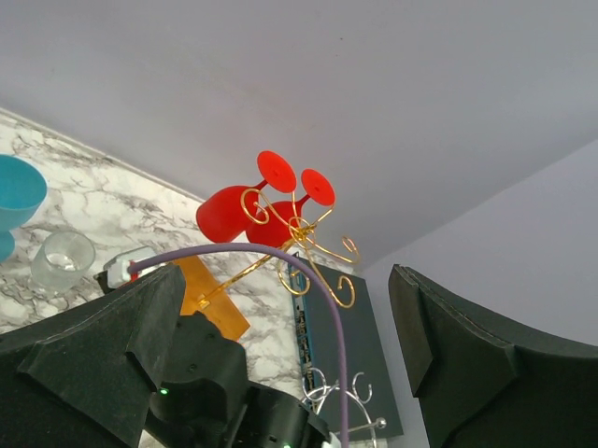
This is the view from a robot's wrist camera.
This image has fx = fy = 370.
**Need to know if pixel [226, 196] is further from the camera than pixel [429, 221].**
No.

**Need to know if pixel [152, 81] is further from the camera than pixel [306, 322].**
No.

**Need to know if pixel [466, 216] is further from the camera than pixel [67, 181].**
Yes.

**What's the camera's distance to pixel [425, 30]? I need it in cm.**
63.7

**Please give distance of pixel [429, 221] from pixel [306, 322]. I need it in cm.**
47.8

